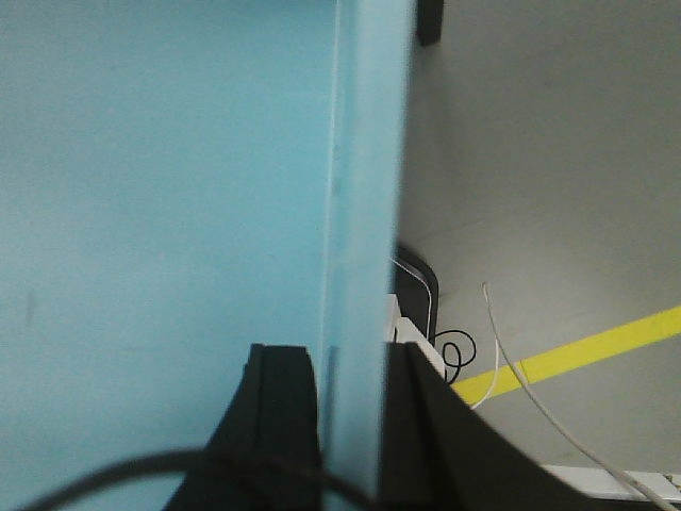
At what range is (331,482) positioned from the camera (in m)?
0.091

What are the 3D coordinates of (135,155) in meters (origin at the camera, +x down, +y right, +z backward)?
(-0.027, -0.069, -0.177)

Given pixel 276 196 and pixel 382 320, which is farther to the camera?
pixel 276 196

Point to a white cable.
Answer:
[511,367]

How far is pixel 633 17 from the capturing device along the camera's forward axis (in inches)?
43.29

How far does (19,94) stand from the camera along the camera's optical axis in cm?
19.0

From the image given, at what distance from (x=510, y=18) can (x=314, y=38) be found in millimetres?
1063

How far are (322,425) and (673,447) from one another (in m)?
1.172

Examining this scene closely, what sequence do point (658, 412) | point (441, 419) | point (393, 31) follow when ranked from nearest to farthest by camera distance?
point (441, 419)
point (393, 31)
point (658, 412)

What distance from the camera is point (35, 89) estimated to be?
0.629 ft

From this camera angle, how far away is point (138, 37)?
19.4cm

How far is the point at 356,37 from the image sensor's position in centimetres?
12.6

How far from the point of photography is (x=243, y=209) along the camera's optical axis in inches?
7.60

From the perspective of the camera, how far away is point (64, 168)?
0.177m

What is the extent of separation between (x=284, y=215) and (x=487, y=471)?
14.3 centimetres

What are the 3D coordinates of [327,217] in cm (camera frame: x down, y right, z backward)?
(-0.8, -0.5, -21.2)

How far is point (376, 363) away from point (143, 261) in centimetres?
10.7
